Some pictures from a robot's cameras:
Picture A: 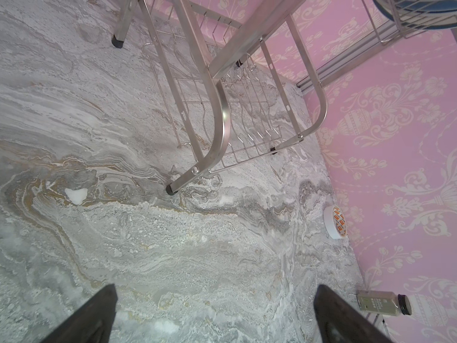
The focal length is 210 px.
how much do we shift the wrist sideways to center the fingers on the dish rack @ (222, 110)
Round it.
0.01 m to the right
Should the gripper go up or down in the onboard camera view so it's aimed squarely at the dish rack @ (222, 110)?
up
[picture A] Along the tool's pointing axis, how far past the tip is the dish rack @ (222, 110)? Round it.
0.14 m
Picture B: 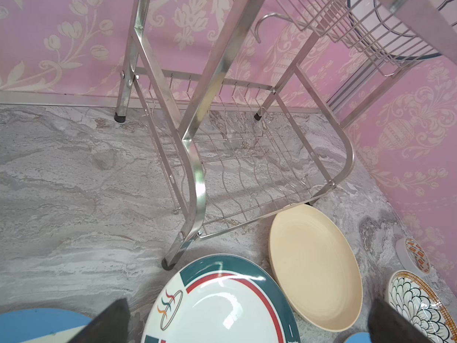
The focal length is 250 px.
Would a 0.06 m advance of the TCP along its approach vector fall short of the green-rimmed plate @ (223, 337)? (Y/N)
Y
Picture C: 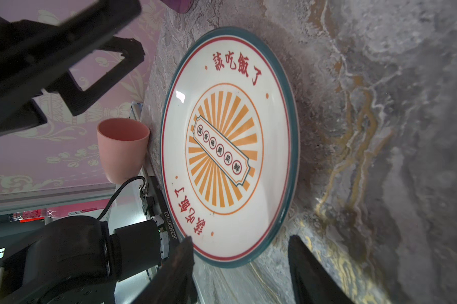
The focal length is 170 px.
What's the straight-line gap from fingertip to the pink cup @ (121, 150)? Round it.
0.28 m
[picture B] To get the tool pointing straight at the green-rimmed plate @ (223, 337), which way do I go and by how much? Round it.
0.03 m to the left; 0.22 m down
